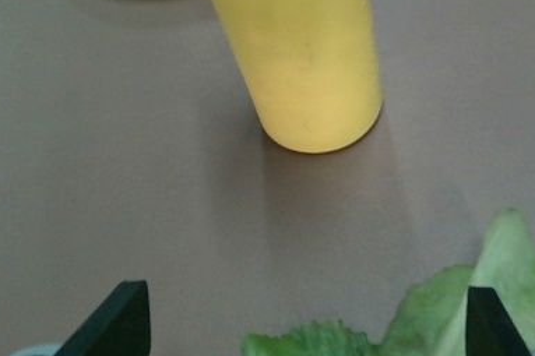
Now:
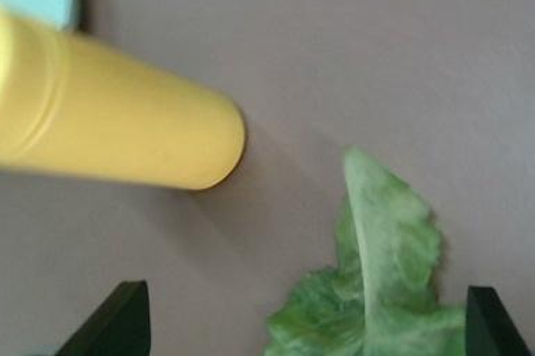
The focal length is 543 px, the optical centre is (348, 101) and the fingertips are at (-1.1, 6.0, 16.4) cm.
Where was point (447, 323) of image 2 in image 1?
out of view
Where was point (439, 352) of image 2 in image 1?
out of view
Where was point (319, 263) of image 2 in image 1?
[356, 320]
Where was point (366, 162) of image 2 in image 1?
[521, 243]
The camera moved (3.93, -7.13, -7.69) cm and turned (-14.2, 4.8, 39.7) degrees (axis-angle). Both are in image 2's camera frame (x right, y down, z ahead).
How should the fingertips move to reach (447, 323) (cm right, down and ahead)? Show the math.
In image 1: out of view, so can't triangulate
Estimated depth ≈ 26.4 cm
Right of the camera = (x - centre x) · depth / focal length = (447 - 348) · 26.4 / 543 = 4.8 cm
Down from the camera = (y - centre y) · depth / focal length = (323 - 101) · 26.4 / 543 = 10.8 cm
From the fingertips = (right, down, depth) - fingertips = (4.8, 10.8, 26.4) - (-1.1, 6.0, 16.4) = (5.9, 4.8, 10.0) cm
If I closed now, would that point be between the fingertips? no
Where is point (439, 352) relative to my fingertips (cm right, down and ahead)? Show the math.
In image 1: out of view, so can't triangulate
Estimated depth ≈ 26.8 cm
Right of the camera = (x - centre x) · depth / focal length = (439 - 348) · 26.8 / 543 = 4.5 cm
Down from the camera = (y - centre y) · depth / focal length = (352 - 101) · 26.8 / 543 = 12.4 cm
From the fingertips = (right, down, depth) - fingertips = (4.5, 12.4, 26.8) - (-1.1, 6.0, 16.4) = (5.6, 6.4, 10.4) cm
If I closed now, would that point be between the fingertips? no
